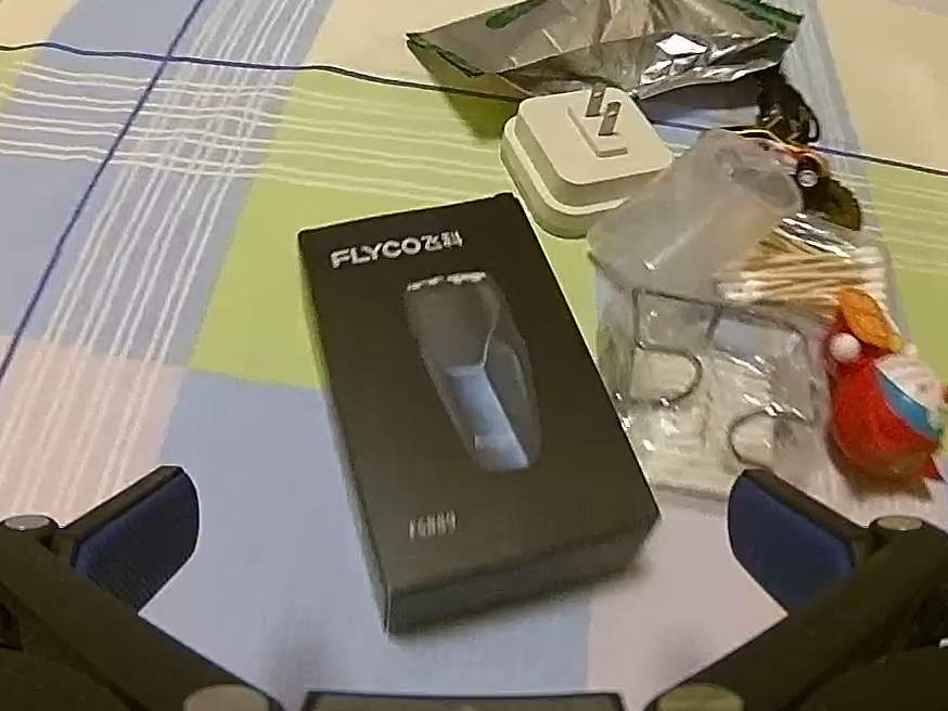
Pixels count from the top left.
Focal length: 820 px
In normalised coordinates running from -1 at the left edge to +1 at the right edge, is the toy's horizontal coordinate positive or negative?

positive

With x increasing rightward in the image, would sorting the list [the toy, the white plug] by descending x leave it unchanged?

yes

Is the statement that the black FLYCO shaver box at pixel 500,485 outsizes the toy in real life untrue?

no

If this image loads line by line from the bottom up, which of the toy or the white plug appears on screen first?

the toy

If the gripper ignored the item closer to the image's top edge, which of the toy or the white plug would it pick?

the toy

